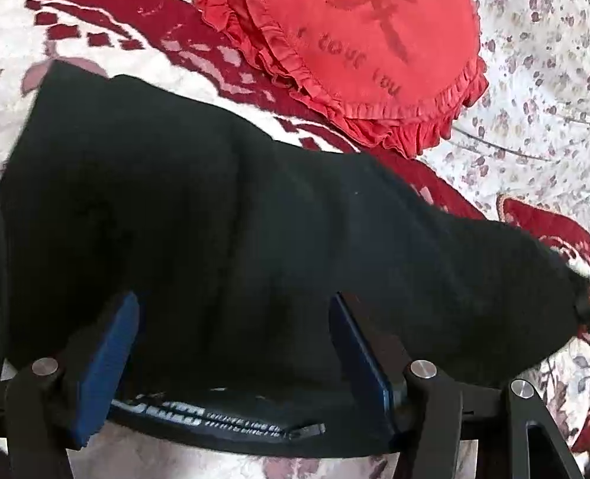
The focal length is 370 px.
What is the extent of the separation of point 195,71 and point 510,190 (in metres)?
0.69

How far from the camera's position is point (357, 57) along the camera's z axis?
338mm

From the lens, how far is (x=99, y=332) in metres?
0.08

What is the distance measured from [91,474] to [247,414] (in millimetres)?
95

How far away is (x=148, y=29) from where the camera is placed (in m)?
0.26

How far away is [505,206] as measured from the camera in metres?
0.65

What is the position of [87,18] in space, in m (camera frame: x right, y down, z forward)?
(-0.173, -0.192, 0.234)

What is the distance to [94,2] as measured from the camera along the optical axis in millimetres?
246

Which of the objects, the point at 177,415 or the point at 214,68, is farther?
the point at 214,68

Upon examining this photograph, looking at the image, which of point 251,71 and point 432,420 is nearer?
point 432,420

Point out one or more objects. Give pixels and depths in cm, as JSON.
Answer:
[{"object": "round red frilled cushion", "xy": [344, 7], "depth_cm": 31.5}]

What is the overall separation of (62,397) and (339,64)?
35.9 cm

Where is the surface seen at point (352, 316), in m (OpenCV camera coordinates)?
(0.017, 0.022, 0.103)

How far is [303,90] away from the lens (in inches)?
13.44

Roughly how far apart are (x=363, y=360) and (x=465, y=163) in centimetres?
63.3

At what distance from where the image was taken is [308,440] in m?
0.20

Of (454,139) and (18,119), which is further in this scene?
(454,139)

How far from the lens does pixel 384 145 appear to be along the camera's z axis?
39.8 centimetres
